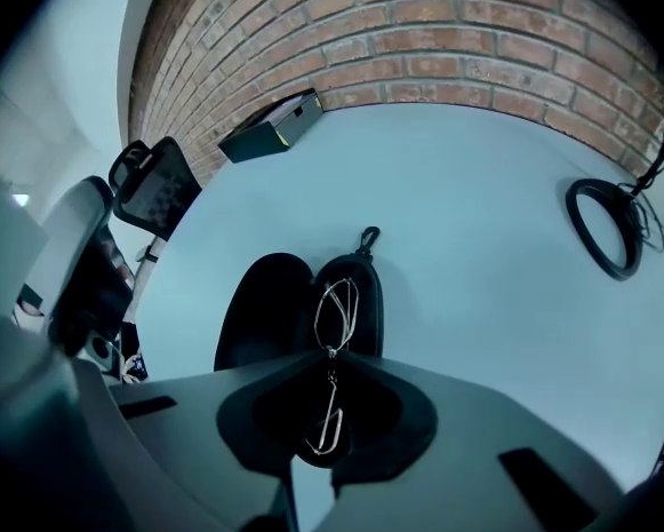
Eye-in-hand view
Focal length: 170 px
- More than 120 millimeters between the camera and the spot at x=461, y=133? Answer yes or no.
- yes
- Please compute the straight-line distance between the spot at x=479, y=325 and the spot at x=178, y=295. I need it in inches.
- They're about 18.3 inches apart.
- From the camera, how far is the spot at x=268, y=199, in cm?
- About 28.9 centimeters from the camera.
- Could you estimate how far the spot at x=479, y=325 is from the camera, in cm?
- About 11.1 centimeters from the camera.
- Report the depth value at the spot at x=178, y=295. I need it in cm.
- I'd estimate 28.2 centimeters.
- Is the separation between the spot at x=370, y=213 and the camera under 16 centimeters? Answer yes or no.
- no
